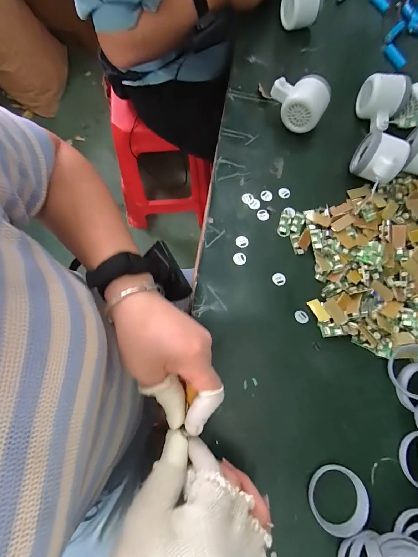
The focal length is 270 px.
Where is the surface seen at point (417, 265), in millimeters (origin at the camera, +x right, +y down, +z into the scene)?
(278, -18, 363)

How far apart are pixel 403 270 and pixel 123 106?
0.821m

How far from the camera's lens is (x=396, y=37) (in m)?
0.559

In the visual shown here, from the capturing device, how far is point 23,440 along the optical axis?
168 mm

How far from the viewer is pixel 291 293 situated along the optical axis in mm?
356

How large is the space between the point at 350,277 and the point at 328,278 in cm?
2.8

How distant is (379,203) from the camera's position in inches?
15.76

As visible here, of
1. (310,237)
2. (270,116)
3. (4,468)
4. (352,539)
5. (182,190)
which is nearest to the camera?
(4,468)

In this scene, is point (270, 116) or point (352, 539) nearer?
point (352, 539)

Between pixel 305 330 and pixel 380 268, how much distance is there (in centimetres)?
13.7

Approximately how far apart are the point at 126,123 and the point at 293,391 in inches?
33.79

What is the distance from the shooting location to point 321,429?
31.6 centimetres

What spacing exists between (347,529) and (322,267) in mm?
282

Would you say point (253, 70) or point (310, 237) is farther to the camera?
point (253, 70)

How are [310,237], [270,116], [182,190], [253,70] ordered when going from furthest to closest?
[182,190], [253,70], [270,116], [310,237]

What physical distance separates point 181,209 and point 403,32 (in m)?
0.769

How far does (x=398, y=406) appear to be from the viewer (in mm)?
321

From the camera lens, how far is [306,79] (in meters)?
0.408

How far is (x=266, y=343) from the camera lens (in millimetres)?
345

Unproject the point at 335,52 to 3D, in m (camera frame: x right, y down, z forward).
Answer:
(0.268, -0.476, 0.573)

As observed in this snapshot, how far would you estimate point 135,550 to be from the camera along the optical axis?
18.3 cm

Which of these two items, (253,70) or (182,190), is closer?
(253,70)

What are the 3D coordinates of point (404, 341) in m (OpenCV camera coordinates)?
(0.241, 0.078, 0.335)
